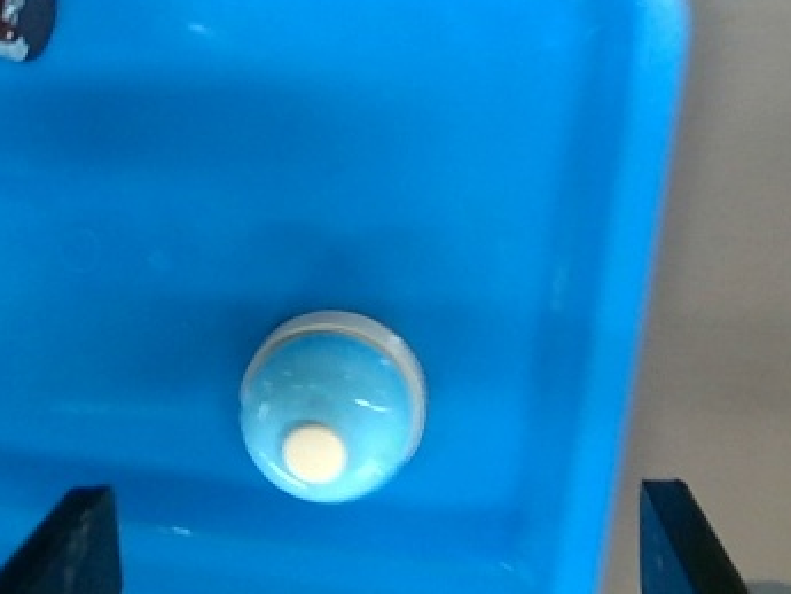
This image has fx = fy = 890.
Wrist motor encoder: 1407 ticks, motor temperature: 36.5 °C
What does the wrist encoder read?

The wrist encoder reads 1407 ticks.

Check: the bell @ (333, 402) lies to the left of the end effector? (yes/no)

yes

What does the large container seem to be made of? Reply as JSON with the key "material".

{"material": "plastic"}

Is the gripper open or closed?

The gripper is open.

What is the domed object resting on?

A shiny blue tray

